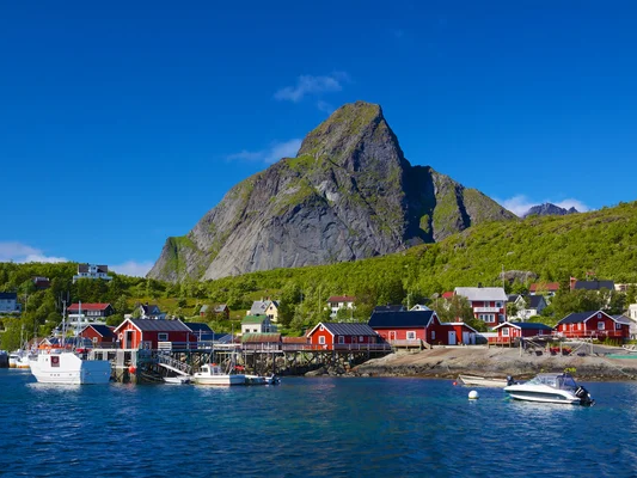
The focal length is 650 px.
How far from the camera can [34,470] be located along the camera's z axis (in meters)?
26.8

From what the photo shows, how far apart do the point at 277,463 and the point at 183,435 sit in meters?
9.10

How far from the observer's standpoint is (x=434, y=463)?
28251mm

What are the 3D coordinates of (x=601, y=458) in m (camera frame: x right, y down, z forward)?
(12.56, 9.73, 29.21)

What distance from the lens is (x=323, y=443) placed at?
32443 mm

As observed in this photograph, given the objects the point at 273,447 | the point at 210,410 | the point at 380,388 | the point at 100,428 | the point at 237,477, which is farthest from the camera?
the point at 380,388

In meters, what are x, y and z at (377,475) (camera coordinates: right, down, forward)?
(2.33, 9.39, 26.05)

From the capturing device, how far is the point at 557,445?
32.4m

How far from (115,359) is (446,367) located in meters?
39.1

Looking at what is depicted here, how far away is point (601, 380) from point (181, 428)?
46.9 meters

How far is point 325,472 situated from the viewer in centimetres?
2636

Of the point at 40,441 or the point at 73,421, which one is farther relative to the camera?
the point at 73,421

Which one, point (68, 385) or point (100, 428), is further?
point (68, 385)

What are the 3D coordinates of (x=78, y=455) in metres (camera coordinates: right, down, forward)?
(-10.98, 9.92, 29.72)

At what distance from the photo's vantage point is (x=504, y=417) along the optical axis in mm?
42252

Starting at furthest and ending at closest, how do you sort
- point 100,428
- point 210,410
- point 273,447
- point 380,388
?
point 380,388 → point 210,410 → point 100,428 → point 273,447

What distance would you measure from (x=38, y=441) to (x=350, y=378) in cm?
4862

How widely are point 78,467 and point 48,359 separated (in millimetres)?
46696

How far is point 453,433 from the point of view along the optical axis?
35.8 m

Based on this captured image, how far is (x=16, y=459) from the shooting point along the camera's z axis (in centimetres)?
2893

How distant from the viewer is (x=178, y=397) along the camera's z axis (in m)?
55.6

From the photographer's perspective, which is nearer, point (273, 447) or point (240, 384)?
point (273, 447)

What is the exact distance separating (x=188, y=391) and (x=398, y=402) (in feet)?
71.9
